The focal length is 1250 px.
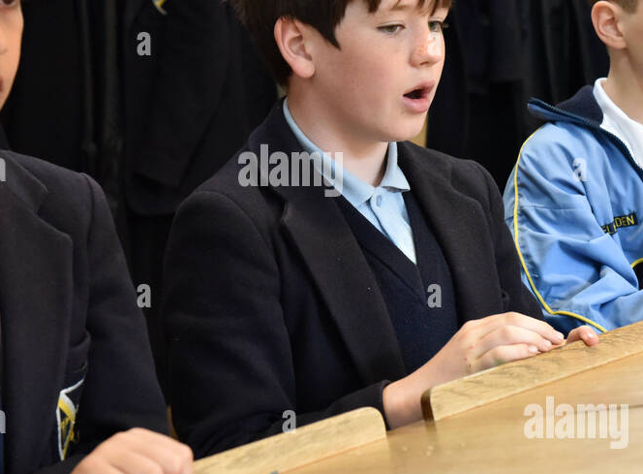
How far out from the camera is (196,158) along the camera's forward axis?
11.0 ft

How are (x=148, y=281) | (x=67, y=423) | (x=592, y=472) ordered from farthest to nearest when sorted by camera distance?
(x=148, y=281) → (x=67, y=423) → (x=592, y=472)

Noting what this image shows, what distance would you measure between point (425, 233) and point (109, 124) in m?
1.64

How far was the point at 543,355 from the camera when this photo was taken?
1485 millimetres

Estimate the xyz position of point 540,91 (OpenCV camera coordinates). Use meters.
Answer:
(0.70, -0.46, 4.00)

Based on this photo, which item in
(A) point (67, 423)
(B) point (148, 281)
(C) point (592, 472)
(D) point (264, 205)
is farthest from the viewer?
(B) point (148, 281)

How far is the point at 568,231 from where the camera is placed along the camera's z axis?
6.84 feet

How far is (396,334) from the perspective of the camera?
67.4 inches

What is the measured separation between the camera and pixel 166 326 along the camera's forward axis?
1688 mm

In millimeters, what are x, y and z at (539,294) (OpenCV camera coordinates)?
(356, 93, 2048)

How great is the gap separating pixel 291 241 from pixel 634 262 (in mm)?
745

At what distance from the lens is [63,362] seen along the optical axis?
1377 mm

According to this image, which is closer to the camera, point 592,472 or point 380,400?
point 592,472

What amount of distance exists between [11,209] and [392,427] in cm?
54

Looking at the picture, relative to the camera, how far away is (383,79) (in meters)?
1.70

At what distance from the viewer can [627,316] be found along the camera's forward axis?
6.45ft

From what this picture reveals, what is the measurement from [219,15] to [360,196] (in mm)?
1627

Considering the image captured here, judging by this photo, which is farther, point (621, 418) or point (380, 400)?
point (380, 400)

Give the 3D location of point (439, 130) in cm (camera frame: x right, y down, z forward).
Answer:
(36, -33, 388)

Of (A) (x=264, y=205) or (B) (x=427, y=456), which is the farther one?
(A) (x=264, y=205)

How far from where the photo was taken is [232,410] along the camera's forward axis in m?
1.58

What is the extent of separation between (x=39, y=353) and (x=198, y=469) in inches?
11.9

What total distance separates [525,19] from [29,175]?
2738mm
